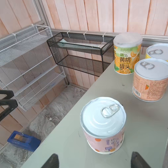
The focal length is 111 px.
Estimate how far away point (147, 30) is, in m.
0.439
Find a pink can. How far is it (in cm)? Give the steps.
Pixel: (103, 124)
Opposite edges: (80, 122), (123, 127)
Size in pixels = √((123 - 80)² + (127 - 122)²) = 43 px
True size ≈ 6.7 cm
Depth = focal length × true size / size in pixels = 111 × 6.7 / 43 = 17.3 cm
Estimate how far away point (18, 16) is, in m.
0.572
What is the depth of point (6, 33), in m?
0.551
